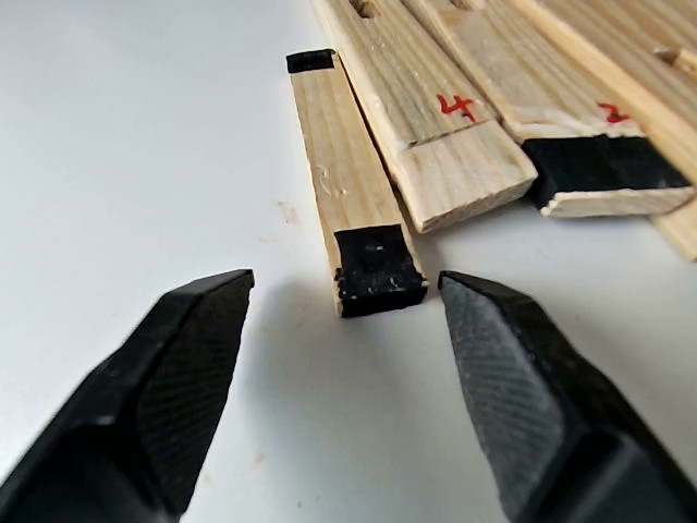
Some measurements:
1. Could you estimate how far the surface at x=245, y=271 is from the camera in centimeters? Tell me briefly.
The depth is 9.2 centimetres.
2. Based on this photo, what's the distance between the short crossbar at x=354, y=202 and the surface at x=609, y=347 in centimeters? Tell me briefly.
About 8.4 centimetres, straight-line.
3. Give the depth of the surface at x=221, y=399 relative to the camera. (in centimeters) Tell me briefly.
Estimated at 8.1 centimetres.
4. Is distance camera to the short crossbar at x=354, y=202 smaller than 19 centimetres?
yes
